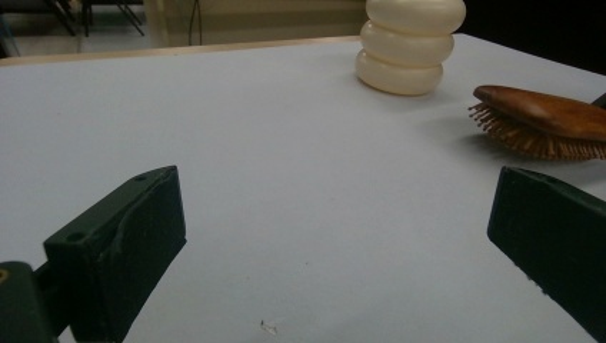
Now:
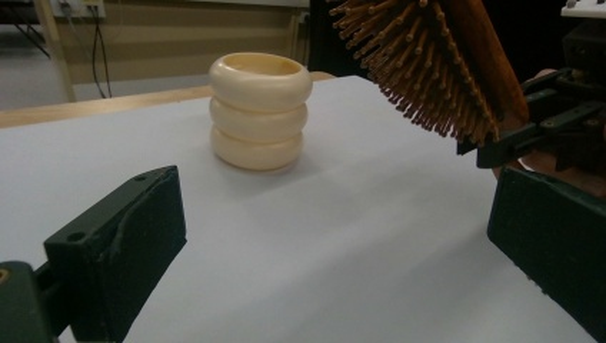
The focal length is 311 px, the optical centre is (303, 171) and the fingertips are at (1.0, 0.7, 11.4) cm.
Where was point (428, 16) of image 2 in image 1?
out of view
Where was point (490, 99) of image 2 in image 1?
out of view
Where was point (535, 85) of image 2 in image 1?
out of view
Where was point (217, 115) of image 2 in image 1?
[368, 40]
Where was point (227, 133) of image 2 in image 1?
[376, 56]
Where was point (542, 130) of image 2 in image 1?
out of view
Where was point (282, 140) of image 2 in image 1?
[428, 66]
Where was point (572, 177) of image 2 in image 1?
out of view
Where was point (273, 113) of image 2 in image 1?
[425, 36]
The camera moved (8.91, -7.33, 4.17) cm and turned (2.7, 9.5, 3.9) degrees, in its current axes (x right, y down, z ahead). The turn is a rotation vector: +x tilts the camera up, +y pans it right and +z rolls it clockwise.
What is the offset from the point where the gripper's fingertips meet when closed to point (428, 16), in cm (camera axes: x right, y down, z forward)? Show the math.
Same point in image 1: out of view, so can't triangulate
Estimated depth ~ 14.2 cm
Right of the camera ~ 5.8 cm
Down from the camera ~ -7.2 cm
From the fingertips = (right, down, depth) - fingertips = (5.8, -7.2, 14.2) - (1.0, 0.7, 11.4) = (4.8, -7.9, 2.8) cm
Is that point where the fingertips would close? no
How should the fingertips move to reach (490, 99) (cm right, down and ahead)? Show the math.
Same point in image 1: out of view, so can't triangulate
Estimated depth ~ 16.8 cm
Right of the camera = (x - centre x) * depth / focal length = (490 - 303) * 16.8 / 311 = 10.1 cm
Down from the camera = (y - centre y) * depth / focal length = (99 - 171) * 16.8 / 311 = -3.9 cm
From the fingertips = (right, down, depth) - fingertips = (10.1, -3.9, 16.8) - (1.0, 0.7, 11.4) = (9.1, -4.6, 5.4) cm
Is that point where the fingertips would close? no
